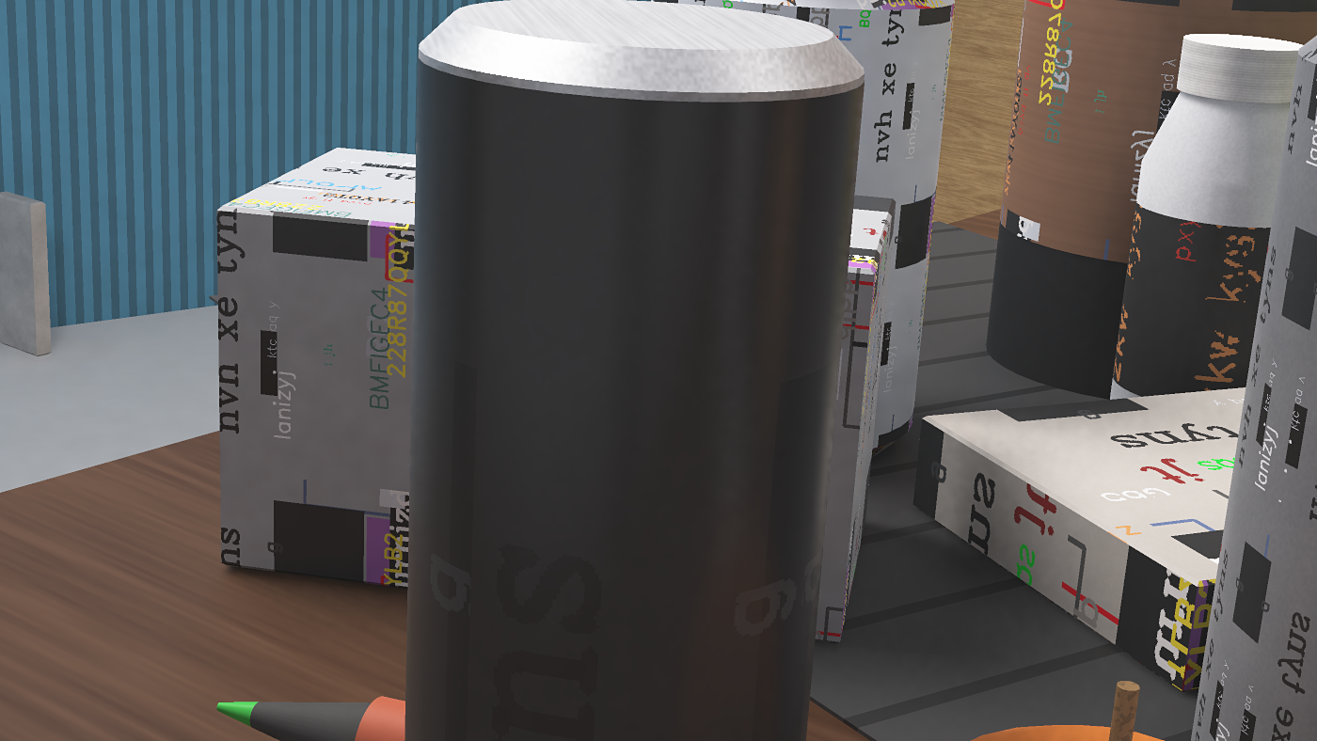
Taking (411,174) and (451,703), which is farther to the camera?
(411,174)

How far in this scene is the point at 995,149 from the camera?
165.75 inches

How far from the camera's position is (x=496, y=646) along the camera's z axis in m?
0.224

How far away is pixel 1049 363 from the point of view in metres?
0.548

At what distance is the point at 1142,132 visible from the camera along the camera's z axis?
0.517 m

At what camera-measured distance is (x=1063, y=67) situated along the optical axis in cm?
52.8

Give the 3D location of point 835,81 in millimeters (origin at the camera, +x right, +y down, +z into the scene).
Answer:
(20, -32, 212)

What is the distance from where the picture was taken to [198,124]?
3760 mm

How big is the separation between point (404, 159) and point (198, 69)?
3454mm

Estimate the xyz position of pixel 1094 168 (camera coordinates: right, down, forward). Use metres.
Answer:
(0.121, -0.056, 0.526)

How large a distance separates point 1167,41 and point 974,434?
0.145m

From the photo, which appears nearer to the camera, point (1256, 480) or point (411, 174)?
point (1256, 480)

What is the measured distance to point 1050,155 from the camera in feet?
1.760

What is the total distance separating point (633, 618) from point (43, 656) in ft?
0.574

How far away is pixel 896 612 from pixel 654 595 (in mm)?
181

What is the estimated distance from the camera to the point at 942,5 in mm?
446

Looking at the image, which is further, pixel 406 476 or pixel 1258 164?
pixel 1258 164
